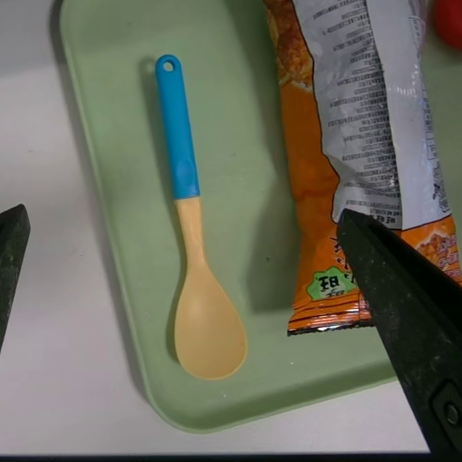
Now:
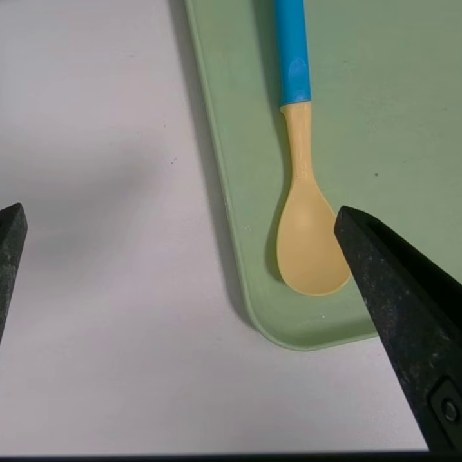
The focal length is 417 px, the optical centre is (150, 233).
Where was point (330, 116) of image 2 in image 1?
[221, 208]
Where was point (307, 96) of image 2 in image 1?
[196, 192]
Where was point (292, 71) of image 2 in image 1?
[180, 172]
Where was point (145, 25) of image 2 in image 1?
[47, 122]
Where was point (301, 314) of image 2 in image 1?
[199, 394]
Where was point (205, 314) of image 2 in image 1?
[108, 396]
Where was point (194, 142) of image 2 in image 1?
[94, 232]
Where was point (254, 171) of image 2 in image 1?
[152, 260]
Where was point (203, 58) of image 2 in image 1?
[102, 155]
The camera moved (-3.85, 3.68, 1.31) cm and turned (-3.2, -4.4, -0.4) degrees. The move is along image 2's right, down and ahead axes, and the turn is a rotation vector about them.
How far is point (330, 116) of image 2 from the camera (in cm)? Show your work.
Same point in image 1: (221, 208)
Lens distortion: small
With the camera's turn undone = (221, 208) rotated by (3.2, 4.4, 0.4) degrees = (255, 185)
Disparity in x = 255 - 330 = -75 px
Pixels from centre = 255 - 150 = 105 px
Depth = (focal length * move right - pixels from centre * move ahead) / disparity = (417 * (-3.85) - 105 * 1.31) / (-75) = (-1605.45 - 137.55) / (-75) = -1743 / (-75) = 23.2 cm
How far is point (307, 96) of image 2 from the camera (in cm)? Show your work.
Same point in image 1: (196, 192)
Lens distortion: small
With the camera's turn undone = (196, 192) rotated by (3.2, 4.4, 0.4) degrees = (230, 168)
Disparity in x = 230 - 307 = -77 px
Pixels from centre = 230 - 150 = 80 px
Depth = (focal length * move right - pixels from centre * move ahead) / disparity = (417 * (-3.85) - 80 * 1.31) / (-77) = (-1605.45 - 104.8) / (-77) = -1710.25 / (-77) = 22.2 cm
